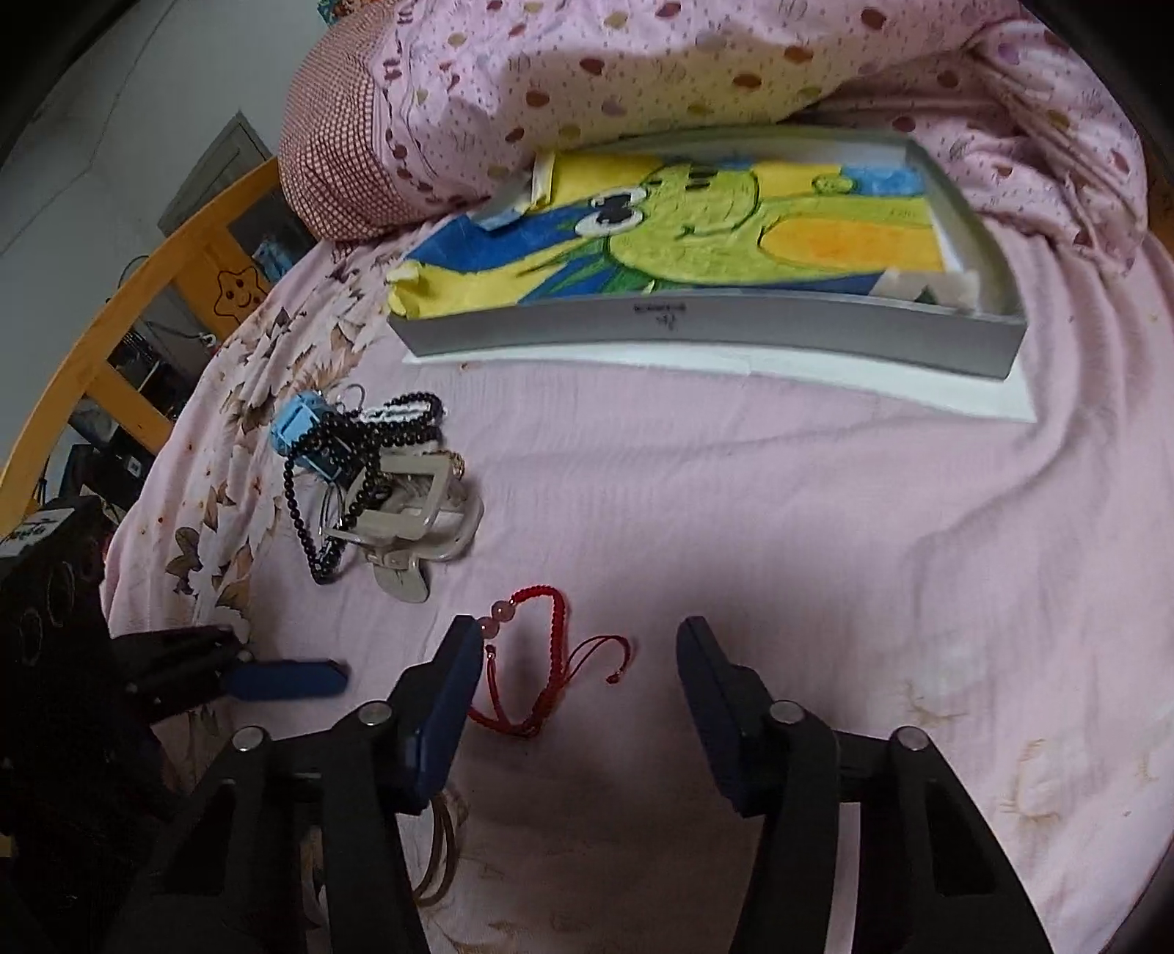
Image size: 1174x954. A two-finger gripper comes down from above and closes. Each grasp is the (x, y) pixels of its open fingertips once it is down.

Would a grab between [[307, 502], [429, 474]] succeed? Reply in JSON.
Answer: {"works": false, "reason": "too_narrow"}

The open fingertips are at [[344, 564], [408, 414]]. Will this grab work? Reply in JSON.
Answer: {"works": true}

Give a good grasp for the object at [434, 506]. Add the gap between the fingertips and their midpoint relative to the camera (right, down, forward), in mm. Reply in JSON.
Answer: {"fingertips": [[320, 523], [380, 413]], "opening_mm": 72, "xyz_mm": [-124, -25, 222]}

